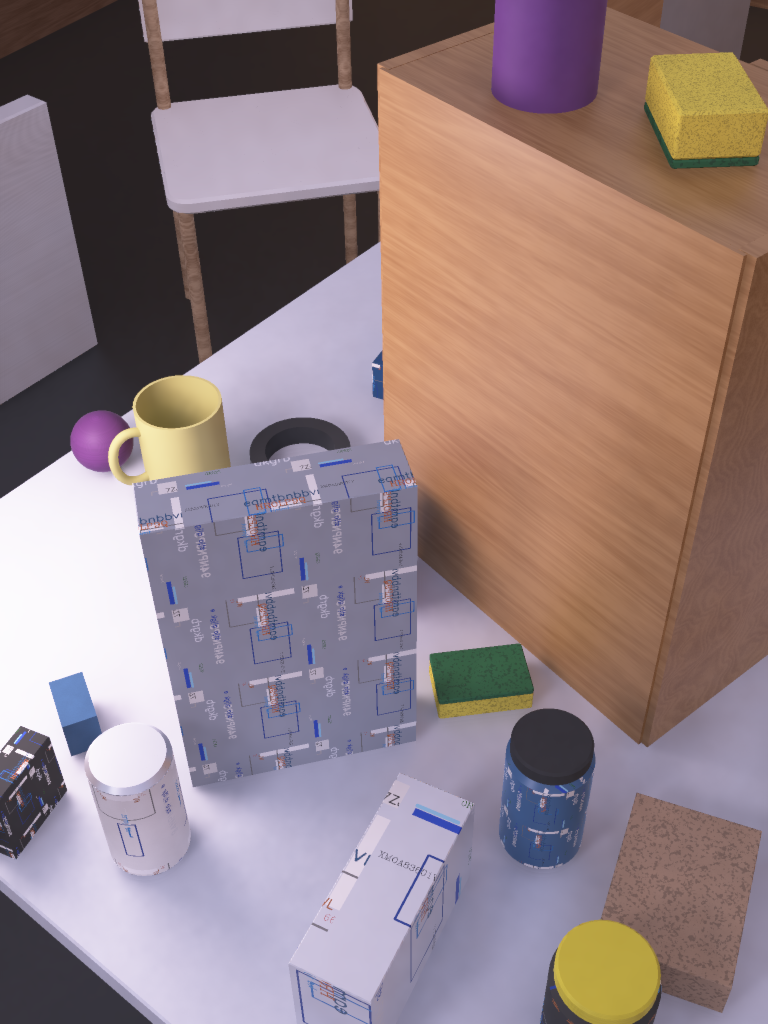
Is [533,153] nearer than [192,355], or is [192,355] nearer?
[533,153]

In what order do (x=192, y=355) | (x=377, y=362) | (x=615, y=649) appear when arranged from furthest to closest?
(x=192, y=355) > (x=377, y=362) > (x=615, y=649)

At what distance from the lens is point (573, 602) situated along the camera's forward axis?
1051mm

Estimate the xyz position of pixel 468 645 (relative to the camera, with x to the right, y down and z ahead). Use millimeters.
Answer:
(79, 126, 1155)

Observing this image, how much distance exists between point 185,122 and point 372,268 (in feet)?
3.398

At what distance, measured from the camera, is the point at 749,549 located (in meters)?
0.972

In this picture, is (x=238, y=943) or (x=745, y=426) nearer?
(x=745, y=426)

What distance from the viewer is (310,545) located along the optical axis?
2.896 feet

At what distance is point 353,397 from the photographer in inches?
56.33

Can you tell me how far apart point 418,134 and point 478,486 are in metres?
0.313

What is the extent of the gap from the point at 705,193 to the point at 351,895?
0.530 metres

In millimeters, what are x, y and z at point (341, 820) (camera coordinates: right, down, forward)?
(-35, 256, 1019)

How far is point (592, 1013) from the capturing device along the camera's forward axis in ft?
2.588

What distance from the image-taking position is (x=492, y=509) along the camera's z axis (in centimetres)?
108.8

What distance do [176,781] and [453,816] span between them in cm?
21.5

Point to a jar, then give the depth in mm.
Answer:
(546,788), 906 mm

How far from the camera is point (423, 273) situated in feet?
3.308

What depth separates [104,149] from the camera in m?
3.375
